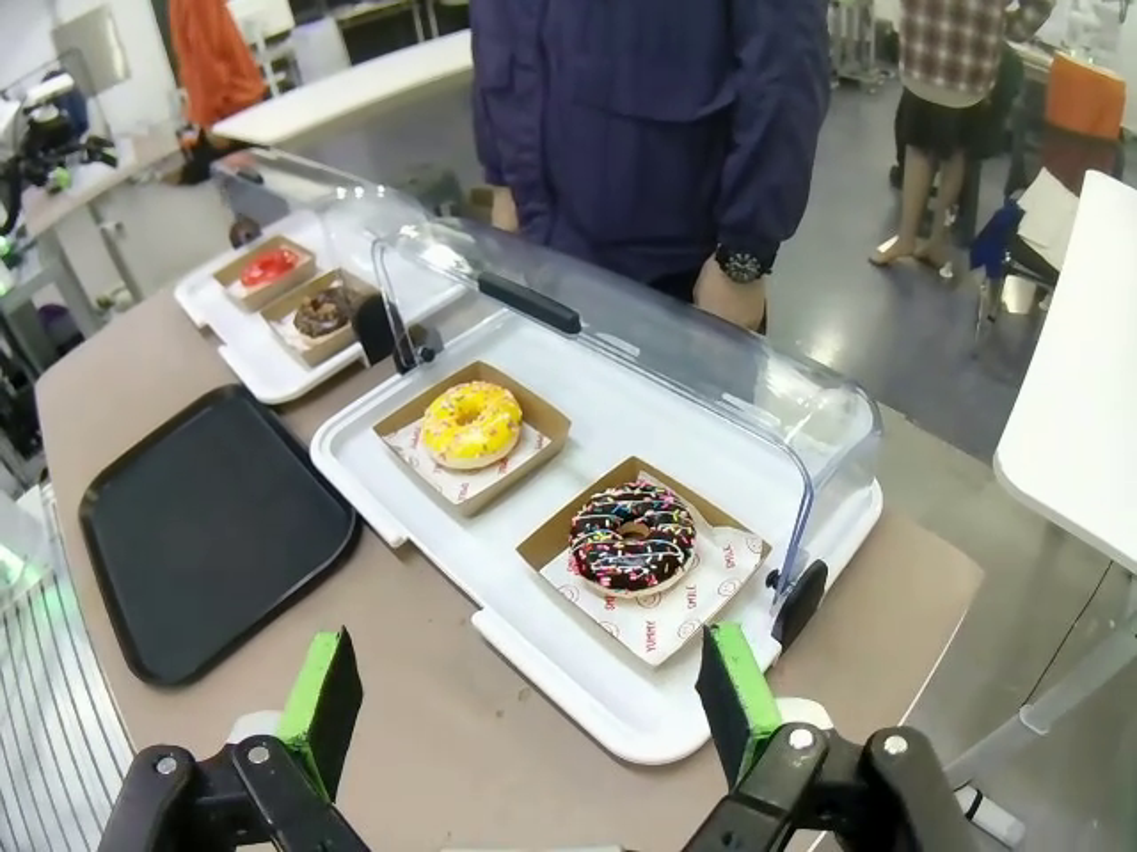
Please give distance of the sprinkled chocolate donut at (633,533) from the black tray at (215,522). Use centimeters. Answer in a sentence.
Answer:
A straight line from the sprinkled chocolate donut at (633,533) to the black tray at (215,522) would be 40.7 centimeters long.
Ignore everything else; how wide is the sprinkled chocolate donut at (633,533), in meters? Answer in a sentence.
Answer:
To fit around the sprinkled chocolate donut at (633,533), the fingers should spread 0.089 meters.
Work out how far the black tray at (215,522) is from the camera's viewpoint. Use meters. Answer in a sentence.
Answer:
The range from the camera to the black tray at (215,522) is 0.562 meters.
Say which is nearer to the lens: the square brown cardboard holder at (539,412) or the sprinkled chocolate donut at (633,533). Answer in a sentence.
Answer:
Of the square brown cardboard holder at (539,412) and the sprinkled chocolate donut at (633,533), the one in front from the camera's view is the sprinkled chocolate donut.
